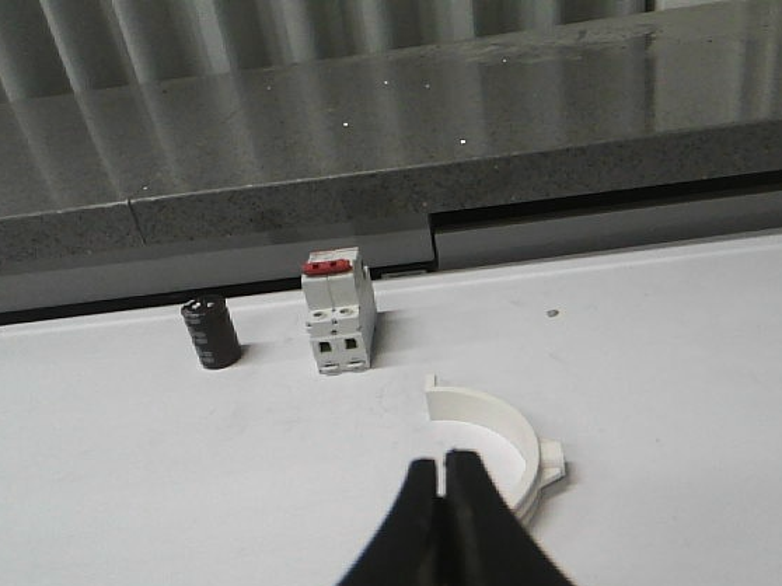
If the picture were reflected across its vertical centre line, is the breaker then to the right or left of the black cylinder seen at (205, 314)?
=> Left
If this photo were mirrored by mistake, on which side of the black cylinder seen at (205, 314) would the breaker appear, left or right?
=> Left
